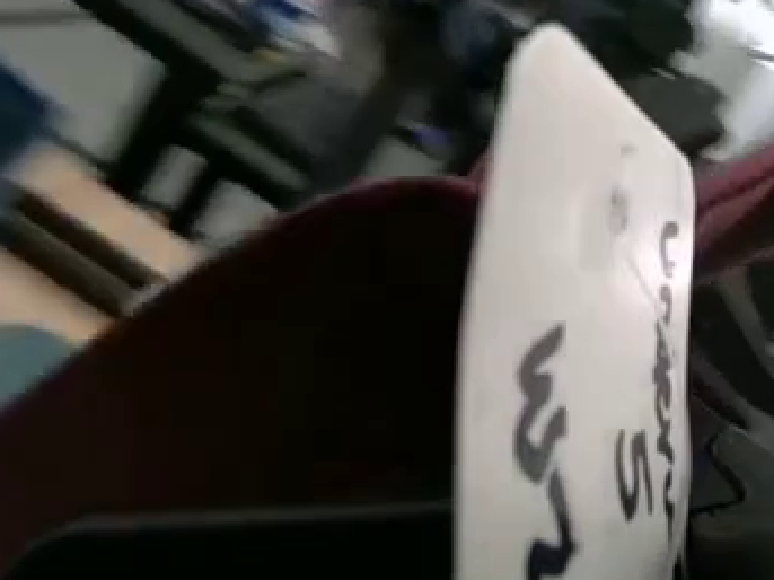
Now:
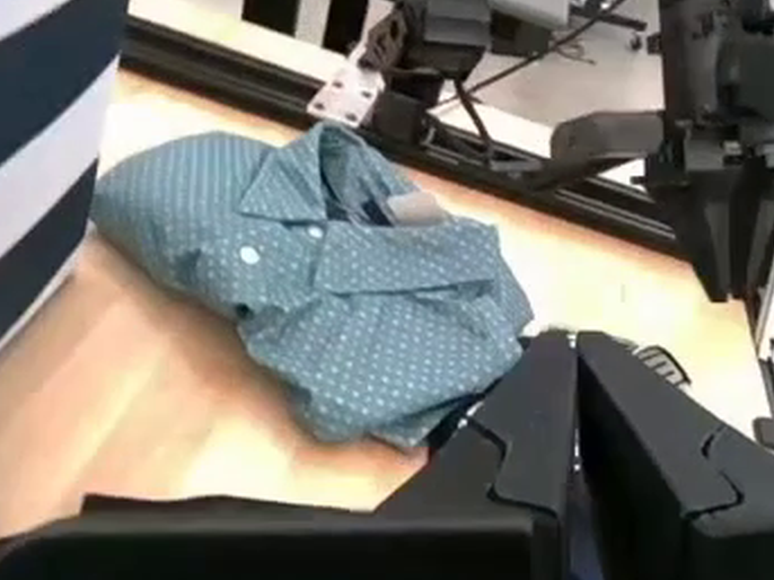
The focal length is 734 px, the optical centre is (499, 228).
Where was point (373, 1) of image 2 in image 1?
[230, 185]
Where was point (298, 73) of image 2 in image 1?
[138, 261]
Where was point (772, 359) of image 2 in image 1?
out of view
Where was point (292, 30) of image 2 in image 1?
[148, 193]
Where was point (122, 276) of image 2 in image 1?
out of view
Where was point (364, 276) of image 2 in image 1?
hidden
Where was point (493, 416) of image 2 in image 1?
on the gripper
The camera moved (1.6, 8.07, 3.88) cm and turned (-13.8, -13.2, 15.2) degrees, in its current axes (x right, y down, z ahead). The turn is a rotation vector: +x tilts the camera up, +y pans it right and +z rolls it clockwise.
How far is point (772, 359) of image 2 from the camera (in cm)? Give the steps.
Same point in image 1: out of view, so can't triangulate
Depth: about 63.7 cm
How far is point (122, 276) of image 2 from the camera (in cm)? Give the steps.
Same point in image 1: out of view, so can't triangulate
Depth: about 47.7 cm
